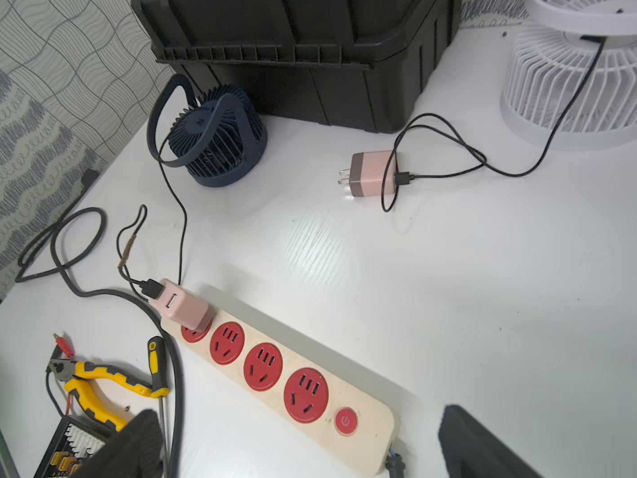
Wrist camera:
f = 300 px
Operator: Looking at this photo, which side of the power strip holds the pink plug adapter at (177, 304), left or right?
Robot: left
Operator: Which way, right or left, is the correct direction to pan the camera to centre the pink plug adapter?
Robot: left
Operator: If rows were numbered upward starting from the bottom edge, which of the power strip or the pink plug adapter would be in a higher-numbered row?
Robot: the pink plug adapter
